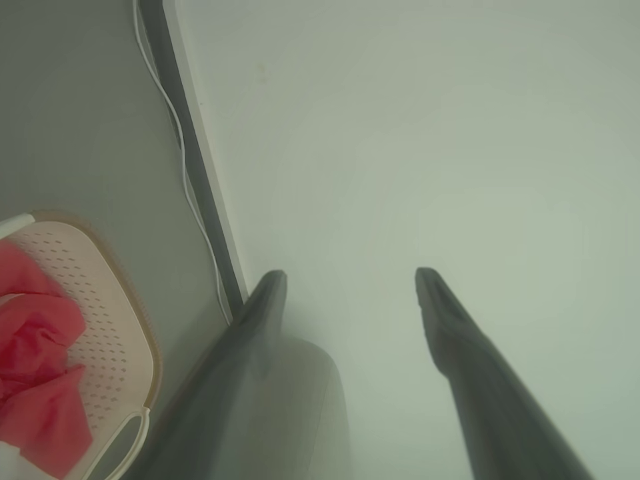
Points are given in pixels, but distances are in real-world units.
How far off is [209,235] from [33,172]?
401mm

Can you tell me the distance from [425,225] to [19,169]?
656 mm

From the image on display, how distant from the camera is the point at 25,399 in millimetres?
351

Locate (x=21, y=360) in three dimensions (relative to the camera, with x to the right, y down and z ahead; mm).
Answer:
(-329, 133, 372)

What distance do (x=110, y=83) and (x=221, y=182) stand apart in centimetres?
26.7

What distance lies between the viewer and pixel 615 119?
485mm

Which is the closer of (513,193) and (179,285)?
(513,193)

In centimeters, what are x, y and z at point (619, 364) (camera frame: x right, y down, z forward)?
(73.1, 30.5, 68.3)

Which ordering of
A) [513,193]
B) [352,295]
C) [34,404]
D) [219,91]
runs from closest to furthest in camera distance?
[34,404], [513,193], [219,91], [352,295]

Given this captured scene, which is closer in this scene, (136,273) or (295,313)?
(136,273)

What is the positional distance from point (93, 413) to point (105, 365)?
0.207 feet

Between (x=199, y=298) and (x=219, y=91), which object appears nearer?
(x=219, y=91)

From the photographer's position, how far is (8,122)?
43.1cm

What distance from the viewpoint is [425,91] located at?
560 millimetres

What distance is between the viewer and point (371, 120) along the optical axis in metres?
0.61

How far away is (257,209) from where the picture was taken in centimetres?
78.0

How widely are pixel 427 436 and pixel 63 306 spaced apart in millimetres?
1079

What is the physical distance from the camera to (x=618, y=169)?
515mm

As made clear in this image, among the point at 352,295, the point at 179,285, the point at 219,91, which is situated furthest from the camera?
the point at 352,295

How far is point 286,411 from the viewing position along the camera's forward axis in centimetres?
62.1

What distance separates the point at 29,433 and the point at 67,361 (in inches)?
5.61

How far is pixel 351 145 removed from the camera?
644 millimetres

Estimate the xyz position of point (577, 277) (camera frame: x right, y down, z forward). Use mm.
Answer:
(550, 78, 626)
